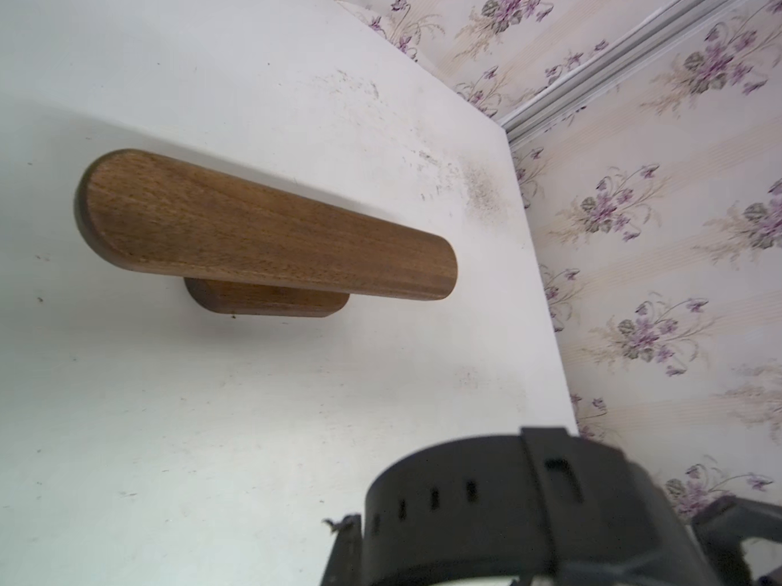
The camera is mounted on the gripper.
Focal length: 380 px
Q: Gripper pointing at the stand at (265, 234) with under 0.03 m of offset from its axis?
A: no
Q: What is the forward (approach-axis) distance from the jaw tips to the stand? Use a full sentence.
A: For the fingertips to be even with the stand, the arm must advance 0.138 m.
